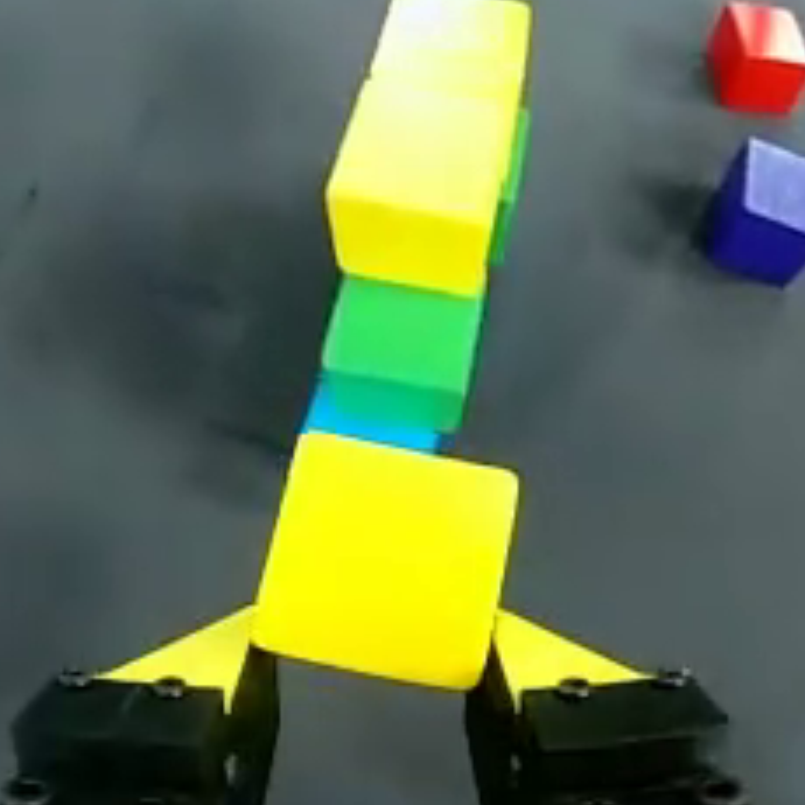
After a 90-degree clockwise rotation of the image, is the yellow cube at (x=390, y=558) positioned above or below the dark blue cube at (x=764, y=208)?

above

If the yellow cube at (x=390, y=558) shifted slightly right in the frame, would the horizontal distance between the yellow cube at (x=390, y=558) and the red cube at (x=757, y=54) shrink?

yes

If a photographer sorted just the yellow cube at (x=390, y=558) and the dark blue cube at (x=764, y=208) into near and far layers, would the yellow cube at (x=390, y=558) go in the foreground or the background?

the foreground

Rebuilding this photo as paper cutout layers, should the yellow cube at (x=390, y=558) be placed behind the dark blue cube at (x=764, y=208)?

no

